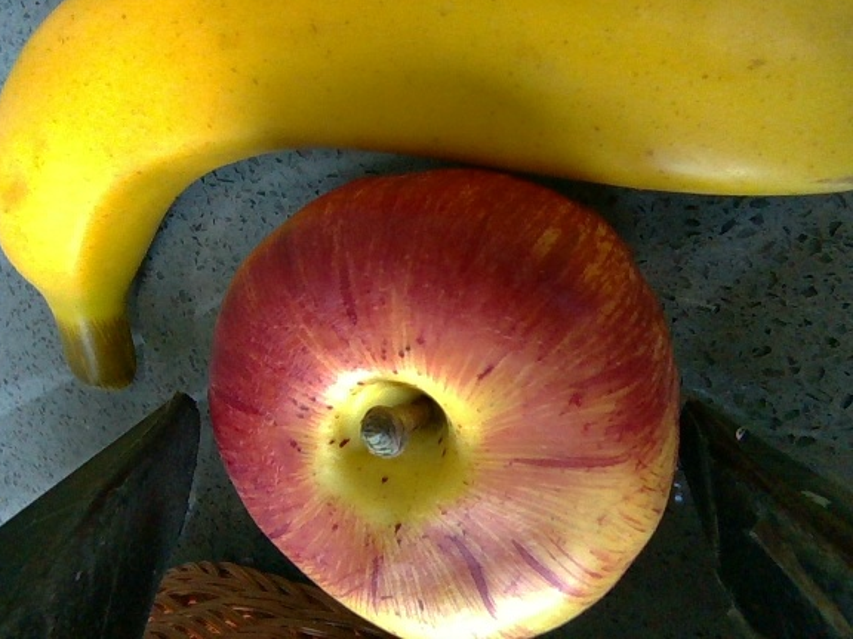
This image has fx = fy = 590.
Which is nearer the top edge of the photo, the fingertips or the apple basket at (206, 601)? The fingertips
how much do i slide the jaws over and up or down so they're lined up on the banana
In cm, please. Right by 2.6 cm; up by 5.9 cm
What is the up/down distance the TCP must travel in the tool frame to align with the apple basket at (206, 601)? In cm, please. Down by 9.0 cm
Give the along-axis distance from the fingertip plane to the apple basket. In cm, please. 2.3 cm
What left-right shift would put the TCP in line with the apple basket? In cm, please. Left by 5.8 cm
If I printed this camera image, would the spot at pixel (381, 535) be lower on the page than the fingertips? Yes
